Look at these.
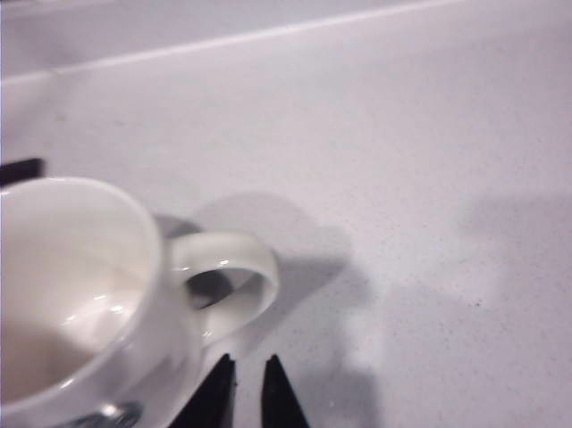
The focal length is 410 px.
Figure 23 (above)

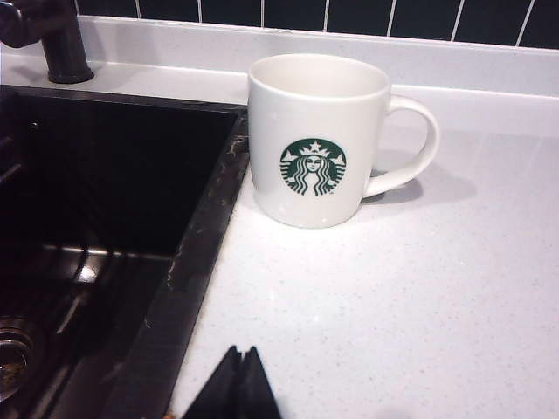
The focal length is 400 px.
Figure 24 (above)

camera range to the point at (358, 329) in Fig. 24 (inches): 8
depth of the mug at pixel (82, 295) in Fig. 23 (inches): 8
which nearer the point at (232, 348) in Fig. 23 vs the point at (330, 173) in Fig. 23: point at (232, 348) in Fig. 23
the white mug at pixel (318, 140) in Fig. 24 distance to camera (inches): 9
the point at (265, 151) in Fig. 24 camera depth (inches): 10
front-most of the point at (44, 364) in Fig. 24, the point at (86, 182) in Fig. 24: point at (44, 364) in Fig. 24
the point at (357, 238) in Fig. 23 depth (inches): 10
